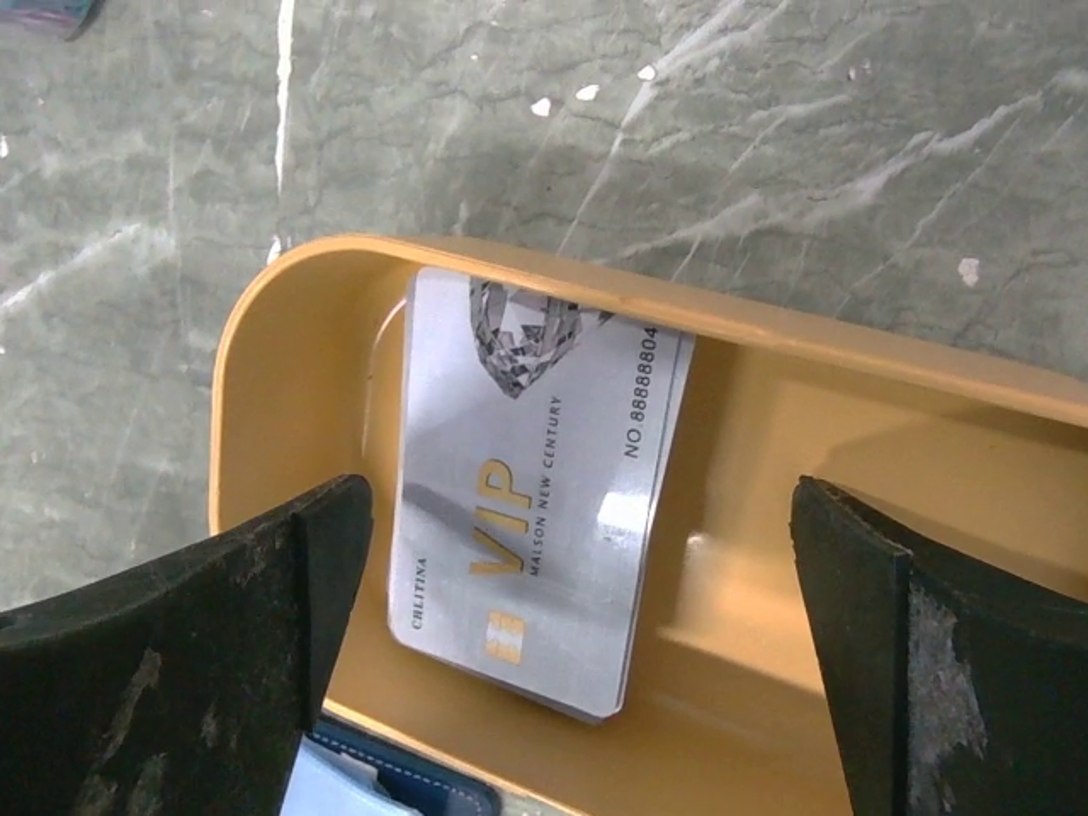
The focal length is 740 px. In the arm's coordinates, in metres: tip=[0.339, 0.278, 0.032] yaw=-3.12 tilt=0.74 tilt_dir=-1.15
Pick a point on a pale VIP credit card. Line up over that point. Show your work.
Pale VIP credit card: at (543, 378)
Spot straight below the gripper: (579, 497)
Gap right in the picture ≈ -0.005 m
Gap up in the picture ≈ 0.025 m
Picture right, in the arm's axes = (cos(yaw), sin(yaw)) = (cos(-3.12), sin(-3.12)) = (-1.000, -0.022)
Picture up, in the arm's axes = (-sin(yaw), cos(yaw)) = (0.022, -1.000)
Move = gap right × picture right + gap up × picture up = -0.005 × (-1.000, -0.022) + 0.025 × (0.022, -1.000) = (0.006, -0.025) m
Target = tip + move = (0.339, 0.278) + (0.006, -0.025) = (0.345, 0.253) m
Length of the move = √(0.006² + (-0.025)²) = 0.026 m
Lined up before moving (within 0.02 m)? 0.026 ≥ 0.02, so no
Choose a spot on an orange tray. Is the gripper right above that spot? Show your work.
Orange tray: at (988, 449)
Spot straight below the gripper: (579, 497)
Gap right in the picture ≈ 0.075 m
Gap up in the picture ≈ 0.011 m
Picture right, in the arm's axes = (cos(yaw), sin(yaw)) = (cos(-3.12), sin(-3.12)) = (-1.000, -0.022)
Picture up, in the arm's axes = (-sin(yaw), cos(yaw)) = (0.022, -1.000)
Move = gap right × picture right + gap up × picture up = 0.075 × (-1.000, -0.022) + 0.011 × (0.022, -1.000) = (-0.075, -0.013) m
Target = tip + move = (0.339, 0.278) + (-0.075, -0.013) = (0.264, 0.265) m
Length of the move = √((-0.075)² + (-0.013)²) = 0.076 m
Lined up (within 0.02 m)? 0.076 ≥ 0.02, so no
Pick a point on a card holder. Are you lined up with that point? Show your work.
Card holder: at (407, 772)
Spot straight below the gripper: (579, 497)
Gap right in the picture ≈ -0.063 m
Gap up in the picture ≈ -0.096 m
Picture right, in the arm's axes = (cos(yaw), sin(yaw)) = (cos(-3.12), sin(-3.12)) = (-1.000, -0.022)
Picture up, in the arm's axes = (-sin(yaw), cos(yaw)) = (0.022, -1.000)
Move = gap right × picture right + gap up × picture up = -0.063 × (-1.000, -0.022) + (-0.096) × (0.022, -1.000) = (0.061, 0.097) m
Target = tip + move = (0.339, 0.278) + (0.061, 0.097) = (0.400, 0.375) m
Length of the move = √(0.061² + 0.097²) = 0.115 m
Lined up (within 0.02 m)? 0.115 ≥ 0.02, so no
